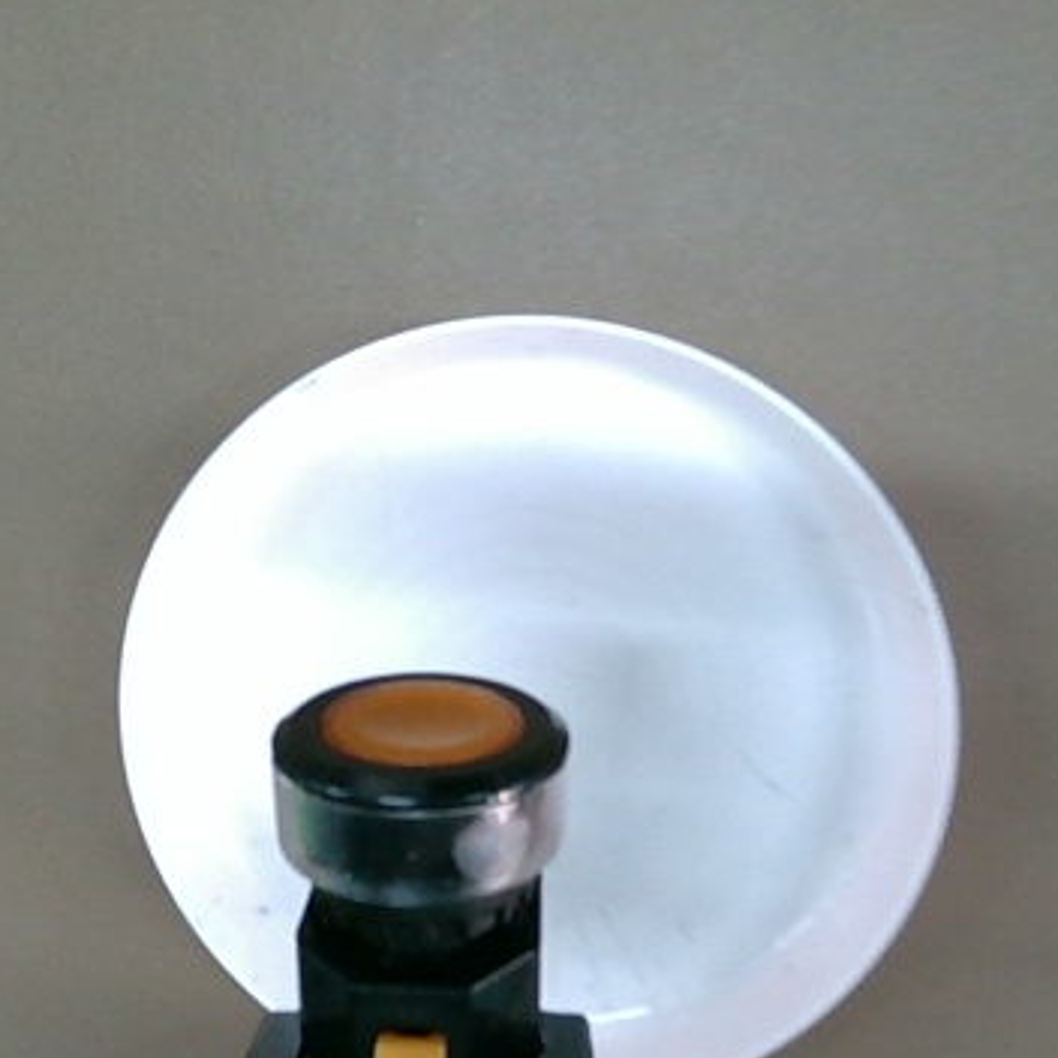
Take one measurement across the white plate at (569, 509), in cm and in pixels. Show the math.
Actual span ≈ 18.3 cm
Opposite edges: (143, 580), (949, 811)
Span in pixels = √((949 − 143)² + (811 − 580)²) = 838 px
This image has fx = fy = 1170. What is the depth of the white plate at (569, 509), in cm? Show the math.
Distance from the camera = focal length × actual span / span in pixels = 1170 × 18.3 / 838 = 25.6 cm
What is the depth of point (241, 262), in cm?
25.6
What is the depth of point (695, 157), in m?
0.239
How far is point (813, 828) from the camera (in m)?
0.267
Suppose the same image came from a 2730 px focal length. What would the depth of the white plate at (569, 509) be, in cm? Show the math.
Distance from the camera = focal length × actual span / span in pixels = 2730 × 18.3 / 838 = 59.6 cm
